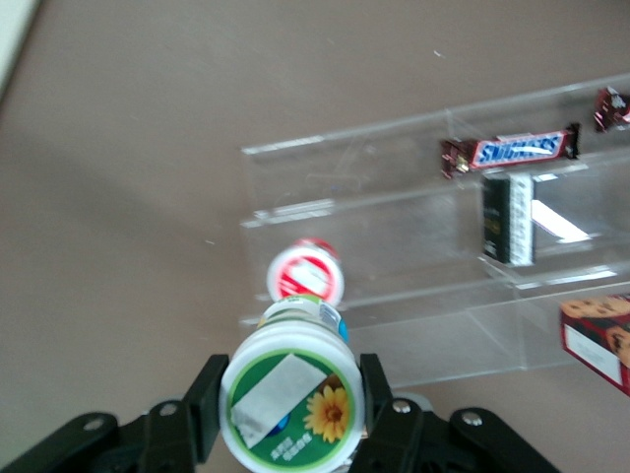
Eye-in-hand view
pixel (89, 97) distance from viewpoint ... 45.2 cm
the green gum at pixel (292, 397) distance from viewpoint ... 13.1 cm
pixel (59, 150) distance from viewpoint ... 46.1 cm
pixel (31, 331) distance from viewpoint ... 48.8 cm
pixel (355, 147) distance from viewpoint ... 44.4 cm
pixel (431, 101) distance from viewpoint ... 43.5 cm
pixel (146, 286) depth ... 47.5 cm
